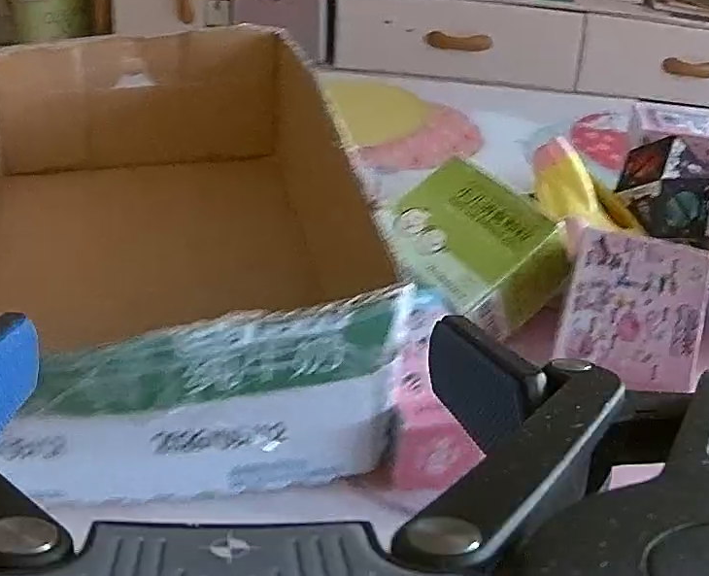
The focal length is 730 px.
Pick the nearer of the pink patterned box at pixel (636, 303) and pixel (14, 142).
pink patterned box at pixel (636, 303)
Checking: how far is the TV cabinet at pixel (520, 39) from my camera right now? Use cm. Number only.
118.2
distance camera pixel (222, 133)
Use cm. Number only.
47.0
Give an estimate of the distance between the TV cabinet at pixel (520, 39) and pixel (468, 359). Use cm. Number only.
117.8
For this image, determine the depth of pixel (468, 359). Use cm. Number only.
12.1
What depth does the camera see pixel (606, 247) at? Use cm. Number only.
29.3
